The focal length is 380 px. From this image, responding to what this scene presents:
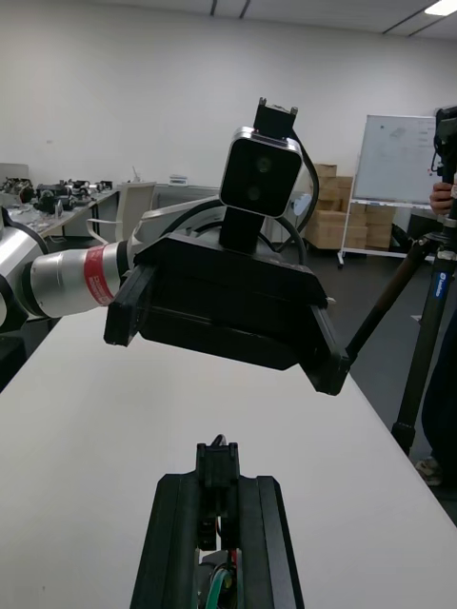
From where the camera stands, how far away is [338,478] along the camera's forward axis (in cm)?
56.3

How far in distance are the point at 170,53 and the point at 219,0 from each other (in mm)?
768

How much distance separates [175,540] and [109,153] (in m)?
5.266

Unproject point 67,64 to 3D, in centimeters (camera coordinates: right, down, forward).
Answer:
(-184.7, -286.1, 437.9)

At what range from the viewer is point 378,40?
4.503 m

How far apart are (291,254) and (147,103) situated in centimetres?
261.0

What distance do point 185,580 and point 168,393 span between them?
69.3 centimetres

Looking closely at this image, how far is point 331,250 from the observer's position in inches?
206.01

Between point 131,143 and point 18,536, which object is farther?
point 131,143

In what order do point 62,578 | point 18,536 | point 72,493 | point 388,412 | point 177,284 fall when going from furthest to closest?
point 388,412
point 72,493
point 18,536
point 62,578
point 177,284

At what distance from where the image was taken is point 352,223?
16.019 feet

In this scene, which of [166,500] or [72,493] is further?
[72,493]

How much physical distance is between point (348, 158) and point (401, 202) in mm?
1062

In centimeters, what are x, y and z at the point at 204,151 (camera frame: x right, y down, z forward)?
(-24.4, -197.6, 479.0)

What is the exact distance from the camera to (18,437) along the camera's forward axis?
23.62 inches

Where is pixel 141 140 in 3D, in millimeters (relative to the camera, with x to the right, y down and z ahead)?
(-1033, -2088, 4701)

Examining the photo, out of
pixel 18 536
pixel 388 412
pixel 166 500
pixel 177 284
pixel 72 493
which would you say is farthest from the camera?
pixel 388 412

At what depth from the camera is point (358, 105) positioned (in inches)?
184.55

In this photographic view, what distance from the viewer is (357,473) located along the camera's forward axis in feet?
1.883

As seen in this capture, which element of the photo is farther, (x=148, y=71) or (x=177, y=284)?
(x=148, y=71)

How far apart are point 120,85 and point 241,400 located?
4871mm

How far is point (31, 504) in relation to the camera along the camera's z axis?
1.591ft

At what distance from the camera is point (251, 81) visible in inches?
178.56
